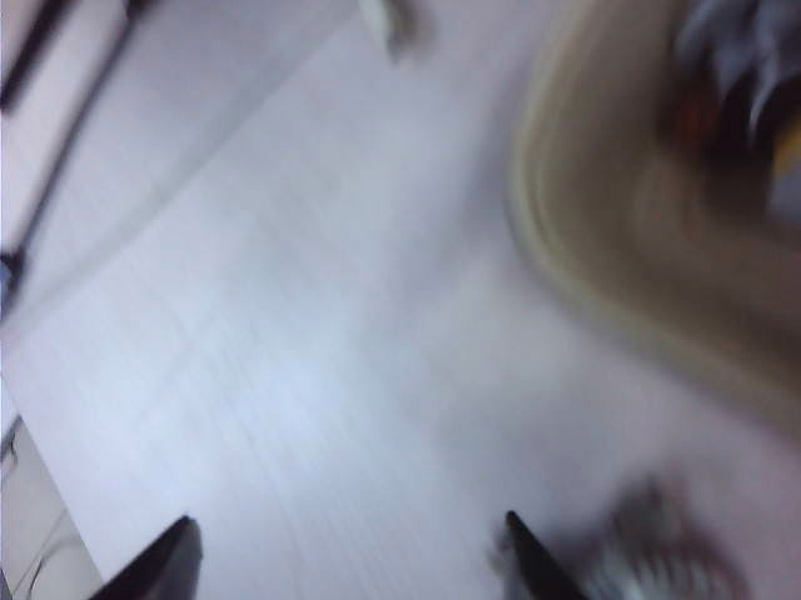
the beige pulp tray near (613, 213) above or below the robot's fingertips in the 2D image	above
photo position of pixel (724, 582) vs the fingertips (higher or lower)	lower
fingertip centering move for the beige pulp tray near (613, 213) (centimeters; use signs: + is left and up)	-6.0, +2.4
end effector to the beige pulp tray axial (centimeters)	7.6
